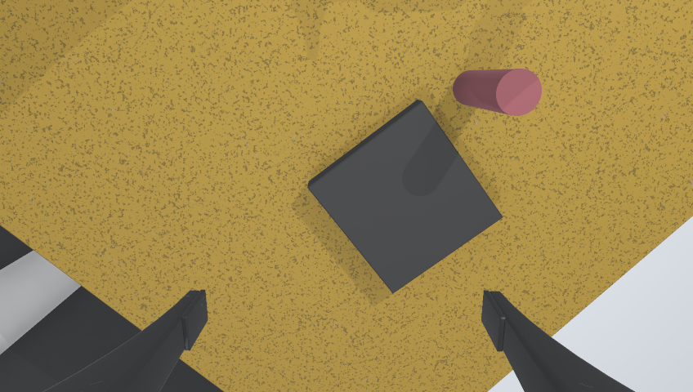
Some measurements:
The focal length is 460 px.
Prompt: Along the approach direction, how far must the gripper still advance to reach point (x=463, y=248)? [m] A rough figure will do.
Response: 0.18 metres.

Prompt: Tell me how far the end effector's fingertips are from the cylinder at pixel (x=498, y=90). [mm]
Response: 142 millimetres.

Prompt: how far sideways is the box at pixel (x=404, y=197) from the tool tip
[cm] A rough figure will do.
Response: 4 centimetres right.

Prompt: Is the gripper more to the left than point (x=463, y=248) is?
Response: Yep.

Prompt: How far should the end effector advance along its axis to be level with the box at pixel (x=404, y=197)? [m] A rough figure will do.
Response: 0.16 metres.

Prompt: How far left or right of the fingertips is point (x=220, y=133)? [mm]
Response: 88 millimetres left.

